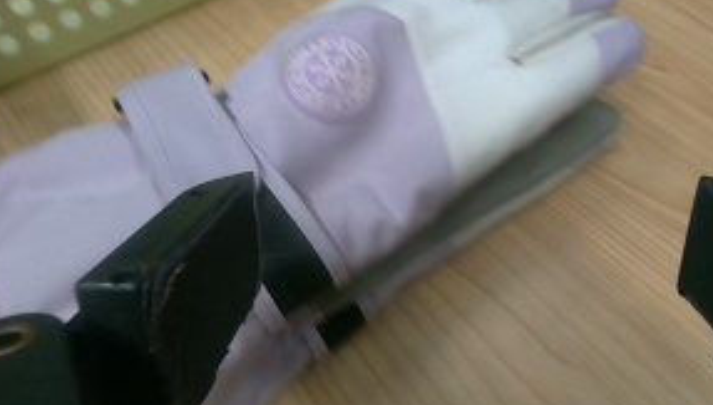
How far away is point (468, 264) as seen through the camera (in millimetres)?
210

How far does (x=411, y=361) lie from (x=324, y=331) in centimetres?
3.4

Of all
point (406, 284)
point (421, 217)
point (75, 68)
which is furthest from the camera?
point (75, 68)

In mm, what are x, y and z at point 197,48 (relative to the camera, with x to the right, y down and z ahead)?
(-84, -82, 295)

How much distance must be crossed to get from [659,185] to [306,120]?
0.524 feet

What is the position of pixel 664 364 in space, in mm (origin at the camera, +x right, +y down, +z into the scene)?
(109, 58, 182)

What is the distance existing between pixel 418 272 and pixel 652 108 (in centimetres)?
15.1

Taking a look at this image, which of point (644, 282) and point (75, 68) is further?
point (75, 68)

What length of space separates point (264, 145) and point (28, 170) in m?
0.07

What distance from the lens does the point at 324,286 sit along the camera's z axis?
15.0cm

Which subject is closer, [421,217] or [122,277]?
[122,277]

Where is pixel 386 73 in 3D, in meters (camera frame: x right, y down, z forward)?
(0.010, -0.041, 0.171)

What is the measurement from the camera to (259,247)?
9.6 cm

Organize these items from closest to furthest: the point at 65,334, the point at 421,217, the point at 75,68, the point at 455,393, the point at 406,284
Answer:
the point at 65,334 → the point at 421,217 → the point at 455,393 → the point at 406,284 → the point at 75,68

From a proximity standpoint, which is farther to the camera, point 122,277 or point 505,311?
point 505,311

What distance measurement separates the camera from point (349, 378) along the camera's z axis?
0.19m

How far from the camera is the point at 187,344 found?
2.93 inches

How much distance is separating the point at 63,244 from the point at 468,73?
0.426ft

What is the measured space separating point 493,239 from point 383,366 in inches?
2.62

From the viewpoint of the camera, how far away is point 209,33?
0.30m

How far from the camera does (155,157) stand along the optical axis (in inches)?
6.44

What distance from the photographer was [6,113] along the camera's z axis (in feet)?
0.91

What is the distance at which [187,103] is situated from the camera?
173mm
